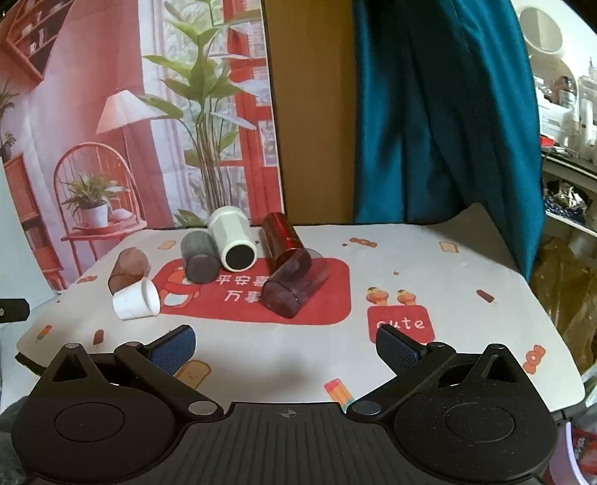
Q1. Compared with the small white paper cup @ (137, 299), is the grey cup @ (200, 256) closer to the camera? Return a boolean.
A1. false

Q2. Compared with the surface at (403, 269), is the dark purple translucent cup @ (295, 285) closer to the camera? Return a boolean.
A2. true

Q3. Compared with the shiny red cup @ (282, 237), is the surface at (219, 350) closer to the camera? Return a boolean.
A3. true

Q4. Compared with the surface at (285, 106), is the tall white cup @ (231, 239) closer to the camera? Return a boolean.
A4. true

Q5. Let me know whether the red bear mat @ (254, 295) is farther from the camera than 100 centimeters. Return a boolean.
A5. false

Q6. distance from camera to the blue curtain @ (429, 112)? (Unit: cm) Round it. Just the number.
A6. 41

